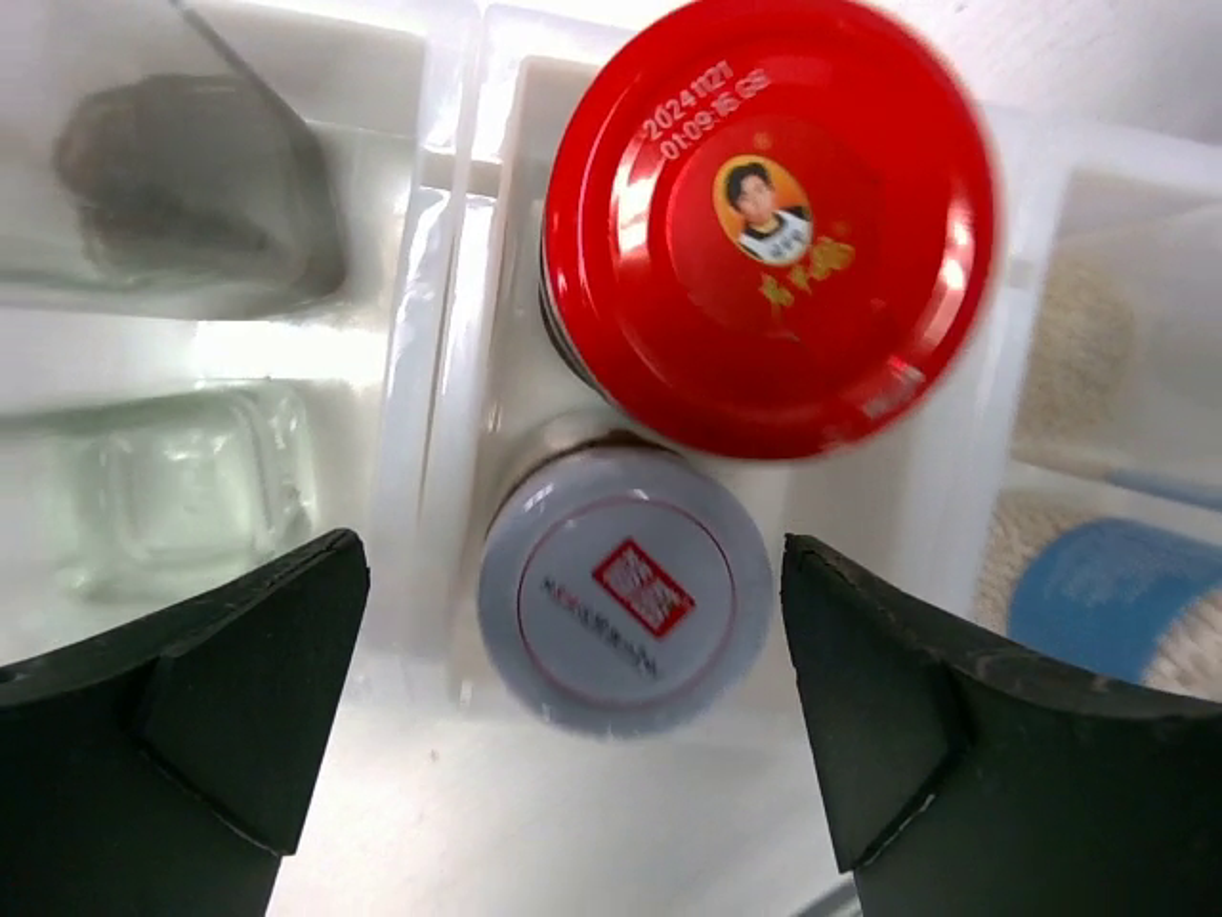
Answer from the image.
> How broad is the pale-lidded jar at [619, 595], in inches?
approx. 2.3 inches
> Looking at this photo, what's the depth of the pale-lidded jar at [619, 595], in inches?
approx. 5.9 inches
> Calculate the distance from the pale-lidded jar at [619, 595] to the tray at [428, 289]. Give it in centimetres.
approx. 7.5 centimetres
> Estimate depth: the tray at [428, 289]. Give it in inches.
approx. 6.3 inches
